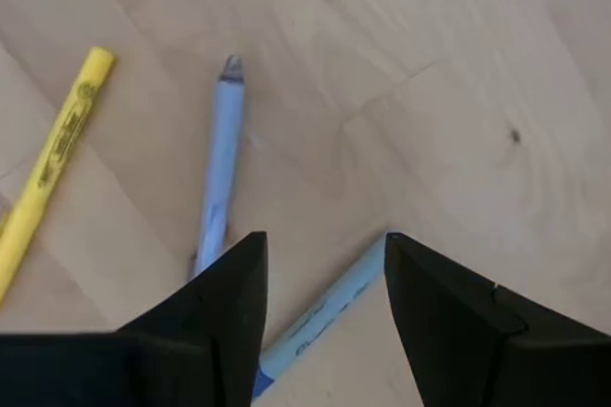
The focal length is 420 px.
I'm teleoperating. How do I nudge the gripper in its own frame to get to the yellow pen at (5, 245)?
left by 13.2 centimeters, down by 3.5 centimeters and forward by 6.1 centimeters

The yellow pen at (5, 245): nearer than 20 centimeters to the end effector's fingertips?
yep

